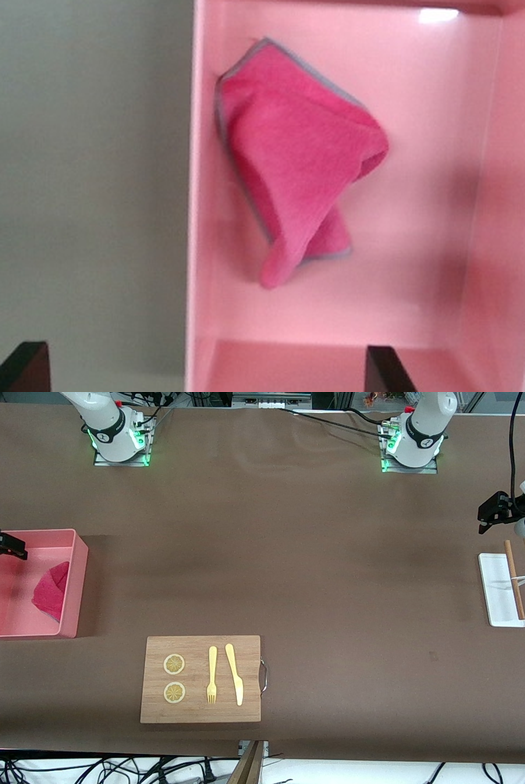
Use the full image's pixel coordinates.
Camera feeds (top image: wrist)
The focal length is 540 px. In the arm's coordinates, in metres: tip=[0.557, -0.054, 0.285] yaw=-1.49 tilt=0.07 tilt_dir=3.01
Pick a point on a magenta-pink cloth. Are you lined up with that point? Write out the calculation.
Magenta-pink cloth: pixel (298, 153)
Going straight down, the gripper lands at: (236, 172)
Error right in the picture ≈ 0.047 m
Error up in the picture ≈ 0.022 m
Picture right, in the arm's axes = (cos(yaw), sin(yaw)) = (cos(-1.49), sin(-1.49)) = (0.081, -0.997)
Picture up, in the arm's axes = (-sin(yaw), cos(yaw)) = (0.997, 0.081)
Move = error right · picture right + error up · picture up = 0.047 · (0.081, -0.997) + 0.022 · (0.997, 0.081) = (0.026, -0.045) m
Target = tip + move = (0.557, -0.054) + (0.026, -0.045) = (0.583, -0.099) m
Distance to move = √(0.026² + (-0.045)²) = 0.052 m
Lined up (within 0.02 m)? 0.052 ≥ 0.02, so no
